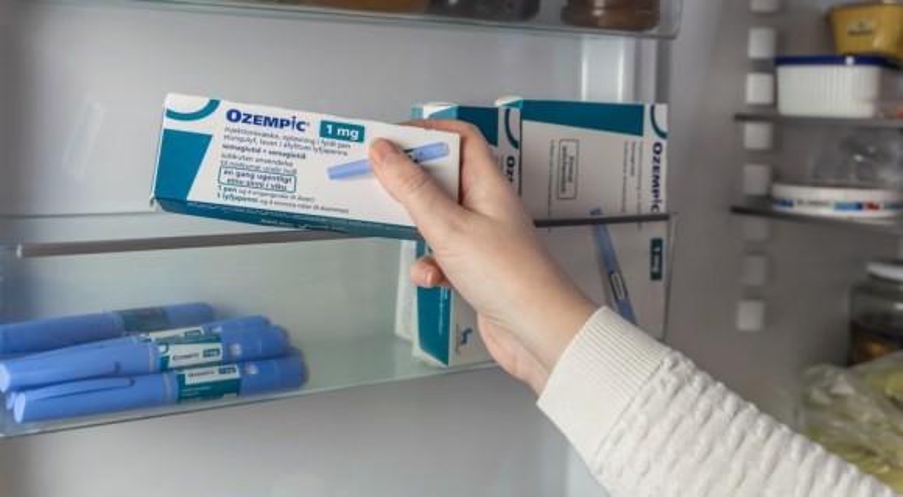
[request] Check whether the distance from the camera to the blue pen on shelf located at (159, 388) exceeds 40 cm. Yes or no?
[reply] yes
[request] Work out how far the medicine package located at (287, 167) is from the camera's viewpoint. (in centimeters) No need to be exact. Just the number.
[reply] 77
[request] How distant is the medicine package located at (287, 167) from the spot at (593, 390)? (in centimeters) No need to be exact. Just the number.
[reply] 20
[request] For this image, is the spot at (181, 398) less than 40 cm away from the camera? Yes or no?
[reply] no
